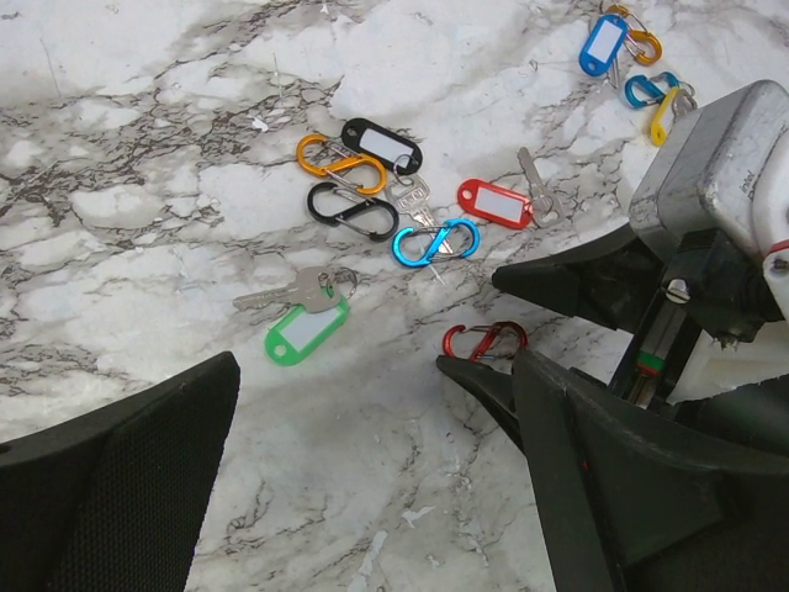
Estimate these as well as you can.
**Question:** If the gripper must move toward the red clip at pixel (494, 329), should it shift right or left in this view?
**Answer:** Right.

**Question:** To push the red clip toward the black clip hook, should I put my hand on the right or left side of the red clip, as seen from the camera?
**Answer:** Right.

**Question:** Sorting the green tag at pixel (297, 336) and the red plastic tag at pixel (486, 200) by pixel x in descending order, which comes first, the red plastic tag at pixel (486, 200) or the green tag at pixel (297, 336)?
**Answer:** The red plastic tag.

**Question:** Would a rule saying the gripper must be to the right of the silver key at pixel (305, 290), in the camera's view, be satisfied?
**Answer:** Yes.

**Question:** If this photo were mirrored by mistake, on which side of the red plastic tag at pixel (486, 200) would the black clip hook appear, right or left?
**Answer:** Right.

